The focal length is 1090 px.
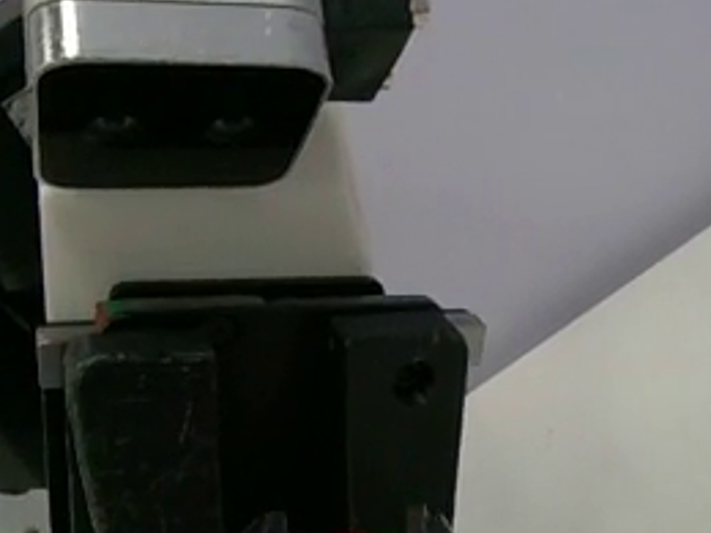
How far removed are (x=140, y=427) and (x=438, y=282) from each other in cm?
56.4

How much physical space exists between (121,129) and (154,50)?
0.062ft

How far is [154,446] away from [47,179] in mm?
47

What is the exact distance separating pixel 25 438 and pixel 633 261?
20.33 inches

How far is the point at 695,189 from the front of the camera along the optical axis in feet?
2.345

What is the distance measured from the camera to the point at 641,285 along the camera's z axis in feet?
2.116

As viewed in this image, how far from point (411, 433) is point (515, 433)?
0.440 m

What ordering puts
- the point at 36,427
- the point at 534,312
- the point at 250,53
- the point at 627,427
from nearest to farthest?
the point at 250,53, the point at 36,427, the point at 627,427, the point at 534,312

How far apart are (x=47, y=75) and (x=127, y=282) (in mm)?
42

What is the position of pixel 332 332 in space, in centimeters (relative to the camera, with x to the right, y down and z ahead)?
(-0.4, 1.1, 17.7)

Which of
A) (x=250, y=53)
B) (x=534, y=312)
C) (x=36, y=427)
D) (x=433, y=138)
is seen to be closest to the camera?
(x=250, y=53)

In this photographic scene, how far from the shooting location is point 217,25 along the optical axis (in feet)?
0.499

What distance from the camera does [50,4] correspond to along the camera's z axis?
148 mm

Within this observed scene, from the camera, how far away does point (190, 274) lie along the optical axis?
0.185 meters

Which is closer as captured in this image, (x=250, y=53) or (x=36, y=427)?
(x=250, y=53)

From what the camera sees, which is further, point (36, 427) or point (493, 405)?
point (493, 405)

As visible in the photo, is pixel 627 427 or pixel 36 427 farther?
pixel 627 427

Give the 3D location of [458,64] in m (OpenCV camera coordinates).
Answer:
(0.063, -0.121, 0.674)

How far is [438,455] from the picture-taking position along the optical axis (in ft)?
0.579

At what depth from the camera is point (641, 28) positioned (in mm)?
678

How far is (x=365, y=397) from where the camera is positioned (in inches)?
6.76

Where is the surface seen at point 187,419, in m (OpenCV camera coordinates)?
(-0.025, 0.023, 0.162)

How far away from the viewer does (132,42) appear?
14.9cm
